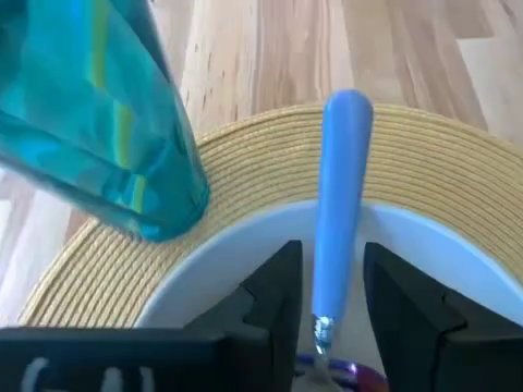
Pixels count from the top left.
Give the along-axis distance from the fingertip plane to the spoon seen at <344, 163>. 2.8 cm
